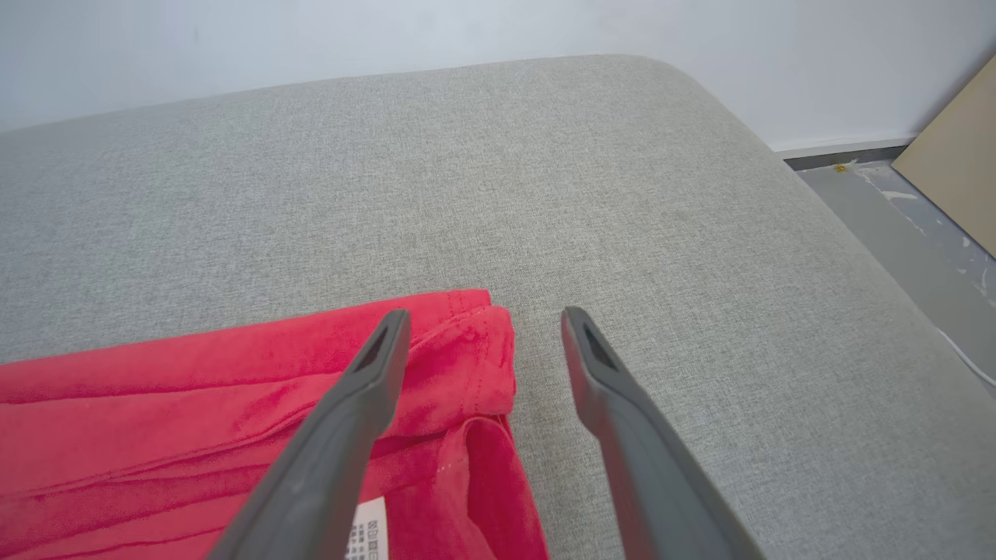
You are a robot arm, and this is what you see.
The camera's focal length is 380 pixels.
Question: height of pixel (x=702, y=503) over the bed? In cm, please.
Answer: Its height is 9.6 centimeters.

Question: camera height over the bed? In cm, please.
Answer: The camera is at 15.7 centimeters.

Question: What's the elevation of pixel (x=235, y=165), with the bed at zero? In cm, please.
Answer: Its height is 0.0 centimeters.

